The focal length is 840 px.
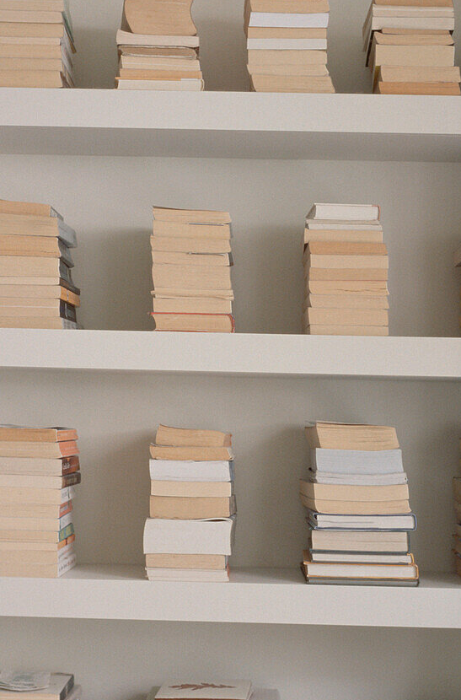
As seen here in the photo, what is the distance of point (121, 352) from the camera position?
165 cm

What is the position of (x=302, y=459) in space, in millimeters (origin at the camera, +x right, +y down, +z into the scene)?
(162, 244, 1861)

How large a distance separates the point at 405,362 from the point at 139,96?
76 centimetres

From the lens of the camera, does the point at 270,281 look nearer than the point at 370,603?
No

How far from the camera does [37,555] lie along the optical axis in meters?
1.64

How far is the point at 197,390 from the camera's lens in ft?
6.17

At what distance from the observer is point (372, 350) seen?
5.39 feet

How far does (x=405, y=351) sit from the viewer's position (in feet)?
5.39

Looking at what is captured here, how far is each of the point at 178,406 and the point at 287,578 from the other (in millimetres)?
451

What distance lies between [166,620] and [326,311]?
689mm

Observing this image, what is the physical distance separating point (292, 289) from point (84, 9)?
2.66 feet

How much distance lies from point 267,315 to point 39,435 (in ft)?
1.89

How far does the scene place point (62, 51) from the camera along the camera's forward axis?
1761mm

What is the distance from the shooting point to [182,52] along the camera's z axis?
68.6 inches

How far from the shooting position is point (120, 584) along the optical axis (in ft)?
5.33

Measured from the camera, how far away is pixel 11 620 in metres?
1.84

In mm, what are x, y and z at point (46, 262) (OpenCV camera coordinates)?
(-367, -174, 1690)

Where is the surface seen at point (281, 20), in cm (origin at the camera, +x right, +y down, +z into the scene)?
(10, -67, 171)

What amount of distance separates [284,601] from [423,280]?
0.78 meters
